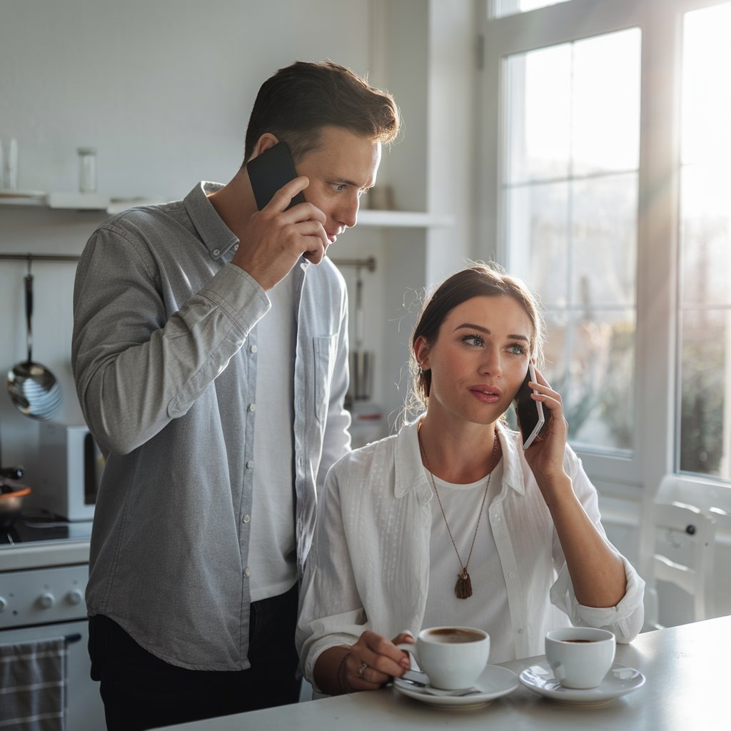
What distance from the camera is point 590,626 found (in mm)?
1395

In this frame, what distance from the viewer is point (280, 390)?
157 centimetres

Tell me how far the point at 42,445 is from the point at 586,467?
5.43ft

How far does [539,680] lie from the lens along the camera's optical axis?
1.13 m

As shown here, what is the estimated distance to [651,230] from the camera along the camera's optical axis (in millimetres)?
2691

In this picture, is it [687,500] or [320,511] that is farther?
[687,500]

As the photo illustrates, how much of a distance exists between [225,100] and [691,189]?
150 centimetres

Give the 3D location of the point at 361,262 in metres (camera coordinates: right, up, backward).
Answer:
(-0.01, 0.37, -3.36)

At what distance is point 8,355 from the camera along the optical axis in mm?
2760

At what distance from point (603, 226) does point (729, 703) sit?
1994 mm

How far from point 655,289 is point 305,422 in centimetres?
147

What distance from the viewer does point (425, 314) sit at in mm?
1729

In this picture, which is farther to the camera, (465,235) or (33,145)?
(465,235)

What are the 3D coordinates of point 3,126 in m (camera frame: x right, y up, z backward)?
(-1.06, 0.70, -2.74)

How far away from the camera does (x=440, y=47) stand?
10.4 feet

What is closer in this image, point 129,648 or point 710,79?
point 129,648

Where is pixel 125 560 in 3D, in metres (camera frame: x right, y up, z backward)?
(-0.37, -0.30, -1.43)

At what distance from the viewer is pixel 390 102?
151 centimetres

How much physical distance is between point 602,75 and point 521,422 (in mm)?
1751

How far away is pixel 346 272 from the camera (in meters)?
3.35

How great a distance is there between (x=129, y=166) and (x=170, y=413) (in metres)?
1.85

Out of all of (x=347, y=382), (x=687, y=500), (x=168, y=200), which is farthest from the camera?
(x=168, y=200)

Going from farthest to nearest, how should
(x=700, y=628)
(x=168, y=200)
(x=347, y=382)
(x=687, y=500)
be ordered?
(x=168, y=200)
(x=687, y=500)
(x=347, y=382)
(x=700, y=628)
